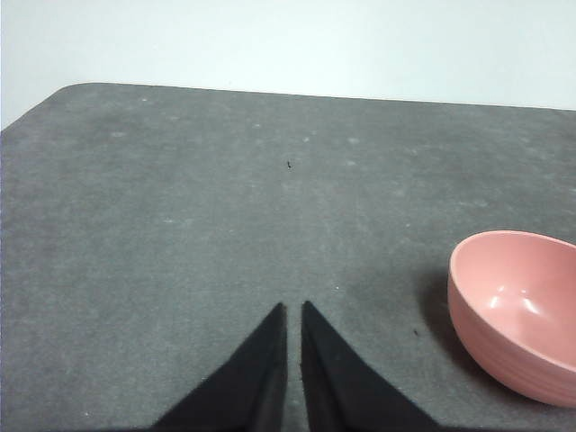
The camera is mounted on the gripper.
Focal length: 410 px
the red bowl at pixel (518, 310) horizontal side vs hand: Right
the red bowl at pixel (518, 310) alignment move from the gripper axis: 0.156 metres to the right, 0.092 metres down
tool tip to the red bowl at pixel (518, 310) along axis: 0.142 metres
